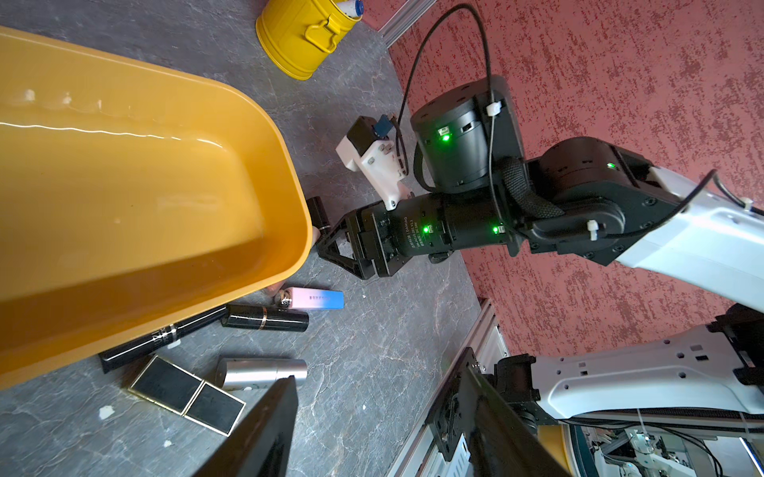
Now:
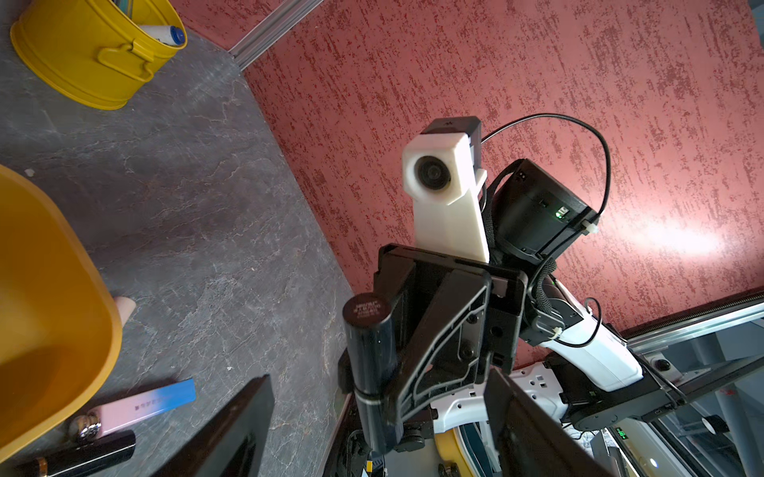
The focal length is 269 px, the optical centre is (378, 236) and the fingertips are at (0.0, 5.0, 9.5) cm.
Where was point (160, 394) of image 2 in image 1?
[323, 294]
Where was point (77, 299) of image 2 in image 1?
[288, 207]
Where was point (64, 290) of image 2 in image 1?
[281, 199]
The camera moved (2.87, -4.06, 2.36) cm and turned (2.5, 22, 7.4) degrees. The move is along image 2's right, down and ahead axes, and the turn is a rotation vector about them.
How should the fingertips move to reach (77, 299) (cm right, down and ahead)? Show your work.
Same point in image 1: (288, 207)
Lens distortion: small
Corrected for the turn = (288, 207) rotated by (-2.5, -22, -7.4) degrees = (146, 236)
Parallax in x = 146 - 77 = 69 px
Pixels from centre = 146 - 378 = -232 px
Depth = (focal length * move right - pixels from centre * move ahead) / parallax = (269 * 2.87 - (-232) * 2.36) / 69 = (772.03 - (-547.52)) / 69 = 1319.55 / 69 = 19.1 cm
Right of the camera: about -21.5 cm
Down from the camera: about 4.2 cm
From the fingertips = (right, down, depth) - fingertips = (-21.5, 4.2, 19.1) - (0.0, 5.0, 9.5) = (-21.5, -0.8, 9.6) cm
Between the fingers? no
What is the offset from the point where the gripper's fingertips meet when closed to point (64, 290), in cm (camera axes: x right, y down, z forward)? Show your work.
Same point in image 1: (281, 199)
Lens distortion: small
Corrected for the turn = (281, 199) rotated by (-2.5, -22, -7.4) degrees = (134, 227)
Parallax in x = 134 - 64 = 70 px
Pixels from centre = 134 - 378 = -244 px
Depth = (focal length * move right - pixels from centre * move ahead) / parallax = (269 * 2.87 - (-244) * 2.36) / 70 = (772.03 - (-575.84)) / 70 = 1347.87 / 70 = 19.3 cm
Right of the camera: about -22.7 cm
Down from the camera: about 3.6 cm
From the fingertips = (right, down, depth) - fingertips = (-22.7, 3.6, 19.3) - (0.0, 5.0, 9.5) = (-22.7, -1.4, 9.8) cm
Between the fingers? no
